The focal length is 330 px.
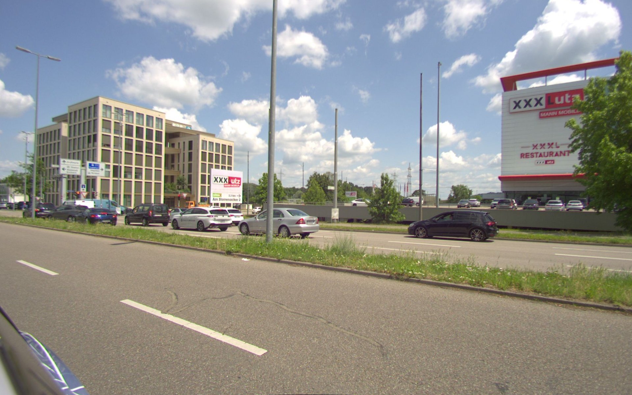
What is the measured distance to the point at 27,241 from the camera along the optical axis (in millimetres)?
13069

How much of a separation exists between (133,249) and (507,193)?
77947 mm

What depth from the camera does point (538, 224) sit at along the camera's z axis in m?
24.8

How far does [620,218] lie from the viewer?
22.2 meters

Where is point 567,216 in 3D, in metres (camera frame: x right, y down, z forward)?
(18.54, 1.42, 23.78)

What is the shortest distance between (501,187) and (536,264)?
2880 inches

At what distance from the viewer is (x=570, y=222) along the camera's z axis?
23.7 m

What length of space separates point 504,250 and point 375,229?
10.2 meters

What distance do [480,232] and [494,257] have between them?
6406mm

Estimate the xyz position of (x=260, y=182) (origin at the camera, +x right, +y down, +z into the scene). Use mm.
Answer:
(-8586, -2324, 56074)

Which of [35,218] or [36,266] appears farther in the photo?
[35,218]

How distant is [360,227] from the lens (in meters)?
22.7

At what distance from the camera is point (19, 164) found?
6996 cm

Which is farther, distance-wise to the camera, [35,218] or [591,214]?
[35,218]

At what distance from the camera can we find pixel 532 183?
68.8 metres

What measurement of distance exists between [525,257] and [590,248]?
5.56 m

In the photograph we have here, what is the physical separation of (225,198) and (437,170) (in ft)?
86.3

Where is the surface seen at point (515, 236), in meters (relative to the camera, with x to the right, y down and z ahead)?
(10.35, 1.96, 16.65)

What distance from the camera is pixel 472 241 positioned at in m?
15.4

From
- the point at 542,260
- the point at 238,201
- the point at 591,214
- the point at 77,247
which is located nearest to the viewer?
the point at 542,260

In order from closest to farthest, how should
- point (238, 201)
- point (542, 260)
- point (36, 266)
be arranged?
point (36, 266)
point (542, 260)
point (238, 201)

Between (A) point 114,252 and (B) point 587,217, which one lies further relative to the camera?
(B) point 587,217

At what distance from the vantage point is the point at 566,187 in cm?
6548
